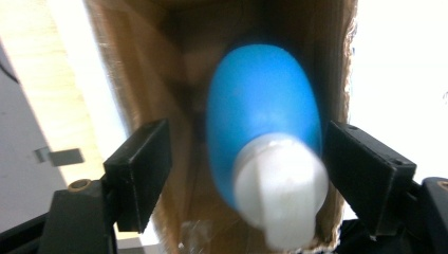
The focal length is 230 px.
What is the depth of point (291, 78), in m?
0.10
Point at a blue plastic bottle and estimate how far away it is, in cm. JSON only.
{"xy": [263, 122], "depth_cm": 9.0}
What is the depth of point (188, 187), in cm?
18.2
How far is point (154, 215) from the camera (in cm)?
12.0
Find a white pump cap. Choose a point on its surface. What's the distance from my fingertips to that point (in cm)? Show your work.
Where the fingertips would meet: at (243, 142), depth ≈ 11.4 cm
White pump cap: at (280, 179), depth ≈ 7.6 cm
Ahead = object depth - fingertip depth = 7.6 - 11.4 = -3.8 cm
Right of the fingertips ≈ 0.9 cm
Down from the fingertips ≈ 1.0 cm
Distance = sqrt(ahead^2 + right^2 + down^2) = sqrt((-3.8)^2 + 0.9^2 + 1.0^2) = 4.0 cm
